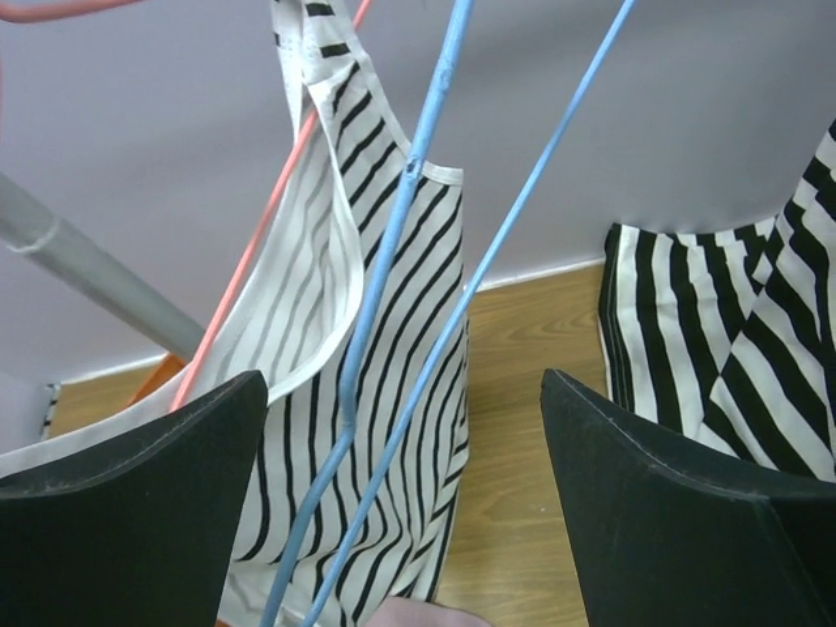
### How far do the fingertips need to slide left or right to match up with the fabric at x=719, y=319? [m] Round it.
right 0.29 m

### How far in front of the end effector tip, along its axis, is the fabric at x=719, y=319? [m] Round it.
approx. 0.23 m

